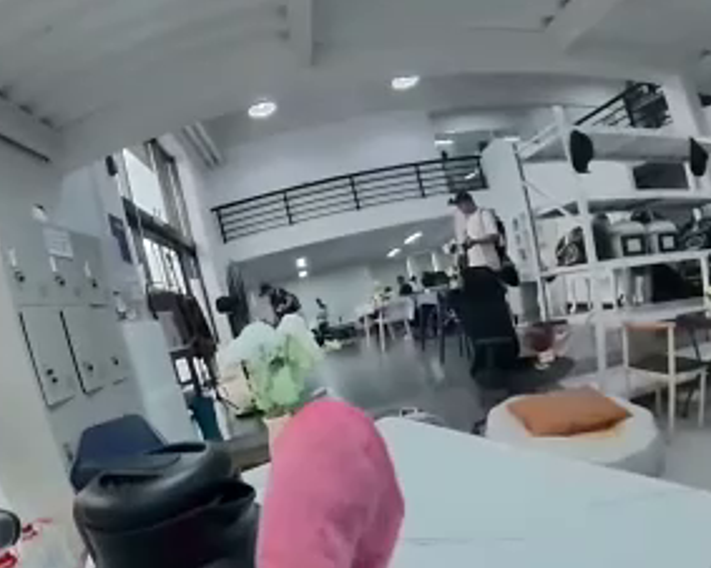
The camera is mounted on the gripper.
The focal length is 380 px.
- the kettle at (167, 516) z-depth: 0.14 meters.
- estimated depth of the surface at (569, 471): 0.47 meters.
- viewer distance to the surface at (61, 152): 2.49 meters.
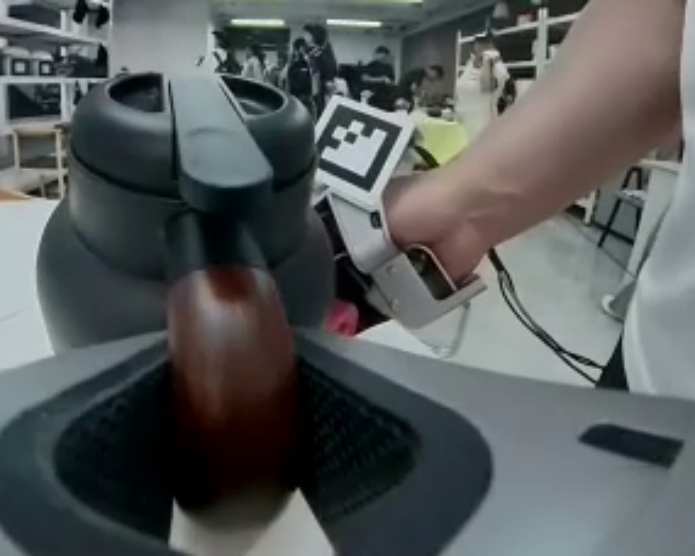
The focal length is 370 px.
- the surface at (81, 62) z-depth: 2.54 meters.
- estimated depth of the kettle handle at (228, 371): 0.08 meters.
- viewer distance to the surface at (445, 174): 0.25 meters.
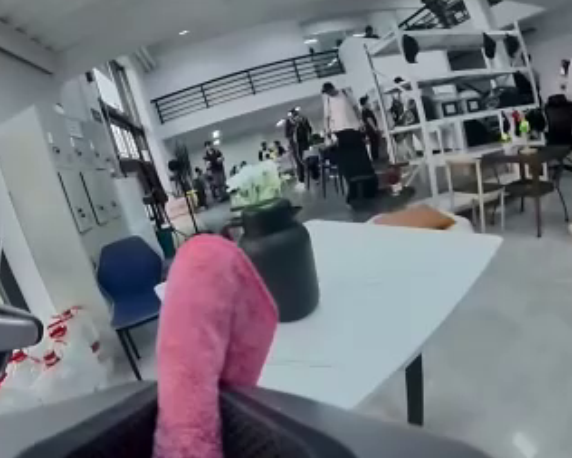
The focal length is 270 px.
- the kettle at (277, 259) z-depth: 0.47 meters.
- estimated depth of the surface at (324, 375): 0.37 meters.
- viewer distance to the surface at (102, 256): 1.50 meters.
